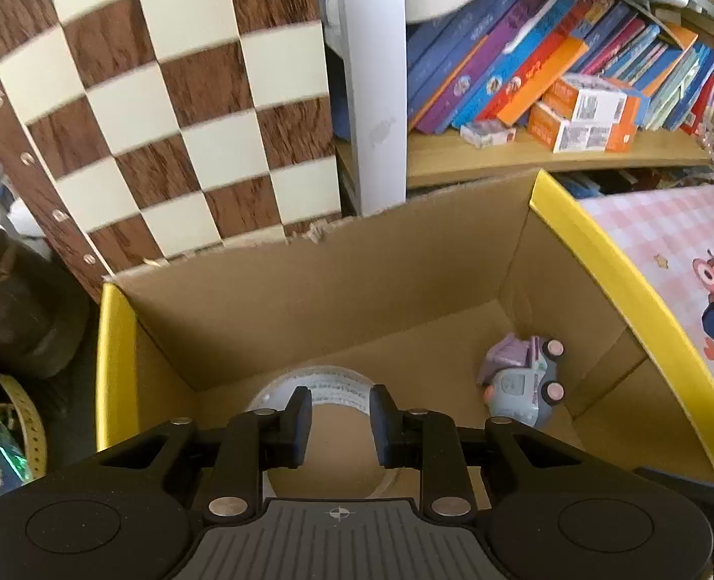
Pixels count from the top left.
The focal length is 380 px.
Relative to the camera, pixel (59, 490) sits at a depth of five centimetres.
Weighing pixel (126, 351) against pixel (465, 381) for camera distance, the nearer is pixel (126, 351).
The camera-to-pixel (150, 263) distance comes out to seventeen centimetres.
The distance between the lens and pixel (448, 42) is thirty centimetres.
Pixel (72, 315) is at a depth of twenty centimetres.
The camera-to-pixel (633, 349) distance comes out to fifteen centimetres.
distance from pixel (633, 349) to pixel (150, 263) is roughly twenty-five centimetres
